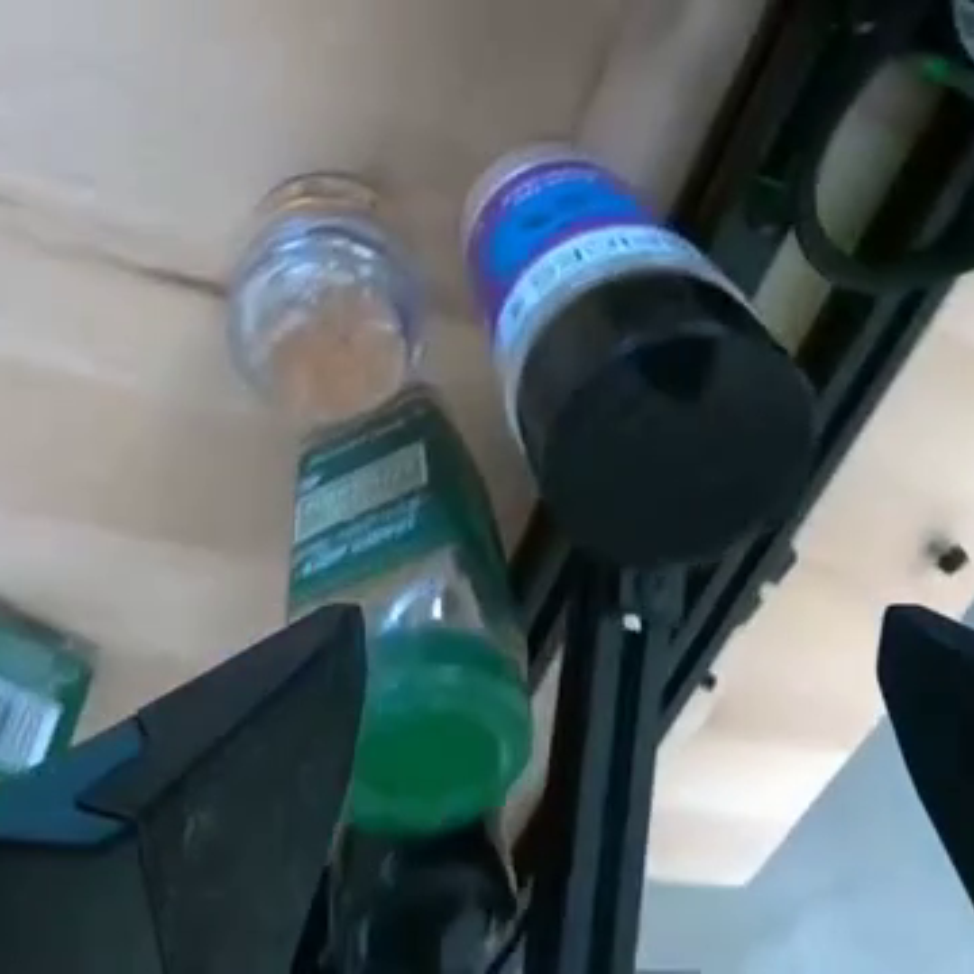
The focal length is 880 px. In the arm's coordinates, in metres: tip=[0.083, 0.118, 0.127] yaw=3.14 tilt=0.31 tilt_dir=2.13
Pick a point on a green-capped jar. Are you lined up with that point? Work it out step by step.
Green-capped jar: pixel (407, 650)
Going straight down, the gripper lands at: (558, 428)
Gap right in the image ≈ -0.030 m
Gap up in the image ≈ -0.051 m
Image right, in the arm's axes = (cos(yaw), sin(yaw)) = (cos(3.14), sin(3.14)) = (-1.000, 0.002)
Image up, in the arm's axes = (-sin(yaw), cos(yaw)) = (-0.002, -1.000)
Move = gap right * image right + gap up * image up = -0.030 * (-1.000, 0.002) + (-0.051) * (-0.002, -1.000) = (0.030, 0.051) m
Goal = tip + move = (0.083, 0.118) + (0.030, 0.051) = (0.113, 0.169) m
Distance to move = sqrt(0.030^2 + 0.051^2) = 0.059 m
Lined up (within 0.02 m)? 0.059 >= 0.02, so no
